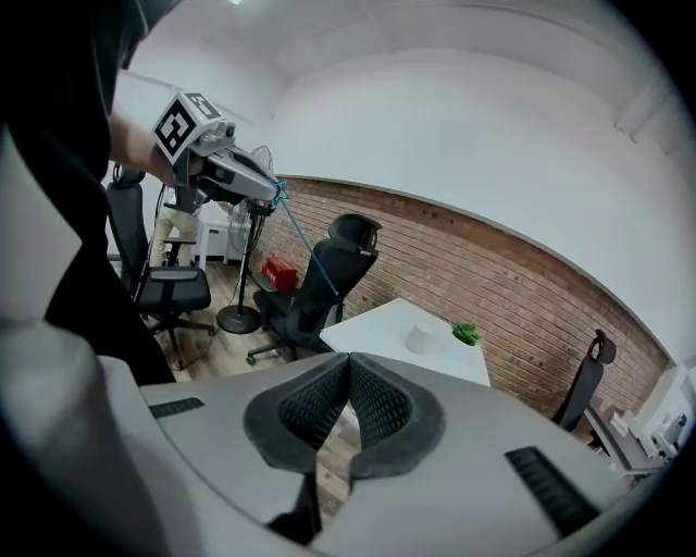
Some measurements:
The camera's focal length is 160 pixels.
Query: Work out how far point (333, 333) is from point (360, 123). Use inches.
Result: 65.1 in
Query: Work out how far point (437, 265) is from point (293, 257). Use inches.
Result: 55.9 in
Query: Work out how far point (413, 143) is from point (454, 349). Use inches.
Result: 51.4 in
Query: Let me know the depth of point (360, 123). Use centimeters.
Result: 113.8 cm
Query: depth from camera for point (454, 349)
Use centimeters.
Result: 55.3 cm
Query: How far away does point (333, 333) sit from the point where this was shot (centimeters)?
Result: 52.2 cm
